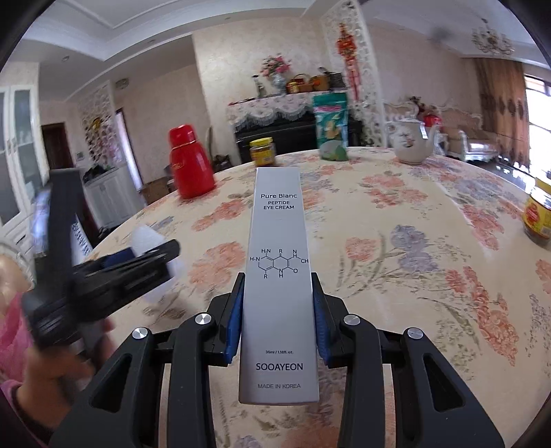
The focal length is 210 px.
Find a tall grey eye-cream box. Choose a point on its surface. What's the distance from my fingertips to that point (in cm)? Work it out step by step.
Where the fingertips would meet: at (279, 286), depth ≈ 12.9 cm
Tall grey eye-cream box: at (279, 276), depth ≈ 10.6 cm
Forward = object depth − fingertip depth = 10.6 − 12.9 = -2.3 cm
Right of the fingertips ≈ 0.0 cm
Down from the fingertips ≈ -1.2 cm
Distance = √(forward² + right² + down²) = √((-2.3)² + 0.0² + (-1.2)²) = 2.6 cm
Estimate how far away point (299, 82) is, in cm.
223.0
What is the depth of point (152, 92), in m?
2.91
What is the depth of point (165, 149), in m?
3.49
